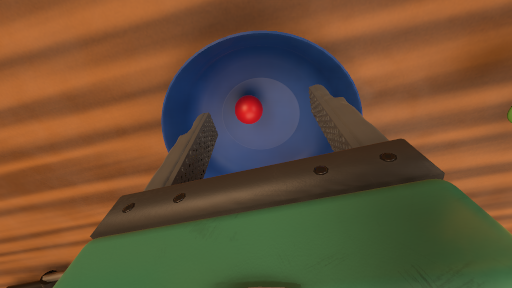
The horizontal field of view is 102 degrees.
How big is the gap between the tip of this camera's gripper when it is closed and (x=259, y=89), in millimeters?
49

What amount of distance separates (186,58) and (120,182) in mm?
211

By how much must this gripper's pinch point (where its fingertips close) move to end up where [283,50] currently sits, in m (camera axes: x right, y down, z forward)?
(0.020, -0.054, -0.001)

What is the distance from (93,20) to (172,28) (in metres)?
0.074

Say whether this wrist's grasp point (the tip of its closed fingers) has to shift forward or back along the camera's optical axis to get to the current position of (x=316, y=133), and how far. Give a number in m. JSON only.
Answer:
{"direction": "forward", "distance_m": 0.054}

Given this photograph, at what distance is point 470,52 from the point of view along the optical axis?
0.208m

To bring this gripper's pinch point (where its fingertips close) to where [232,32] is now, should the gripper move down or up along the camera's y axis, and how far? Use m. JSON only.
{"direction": "up", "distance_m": 0.080}

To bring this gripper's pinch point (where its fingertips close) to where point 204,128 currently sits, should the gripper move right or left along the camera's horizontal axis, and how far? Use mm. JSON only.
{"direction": "left", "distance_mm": 44}

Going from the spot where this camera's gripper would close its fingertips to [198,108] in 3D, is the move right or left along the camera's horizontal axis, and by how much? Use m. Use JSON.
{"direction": "left", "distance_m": 0.065}

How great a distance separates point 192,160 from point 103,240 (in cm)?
6.8

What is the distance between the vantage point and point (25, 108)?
0.803ft

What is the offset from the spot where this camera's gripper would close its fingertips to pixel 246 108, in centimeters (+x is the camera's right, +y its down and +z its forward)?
(-1.3, -0.7, 2.0)

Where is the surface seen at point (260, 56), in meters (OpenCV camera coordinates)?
(0.004, -0.082, 0.195)

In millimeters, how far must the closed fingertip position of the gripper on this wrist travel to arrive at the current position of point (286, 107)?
59

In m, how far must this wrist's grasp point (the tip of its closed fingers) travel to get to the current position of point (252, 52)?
0.056

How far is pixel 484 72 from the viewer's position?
218mm

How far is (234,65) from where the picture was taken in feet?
0.659

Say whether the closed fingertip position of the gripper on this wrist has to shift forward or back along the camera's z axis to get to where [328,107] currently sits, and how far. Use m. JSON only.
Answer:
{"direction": "back", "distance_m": 0.054}

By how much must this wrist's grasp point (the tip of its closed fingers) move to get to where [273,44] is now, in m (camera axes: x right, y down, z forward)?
(0.010, -0.054, -0.012)

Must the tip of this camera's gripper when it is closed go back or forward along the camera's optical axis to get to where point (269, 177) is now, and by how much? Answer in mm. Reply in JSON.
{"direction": "back", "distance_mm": 112}
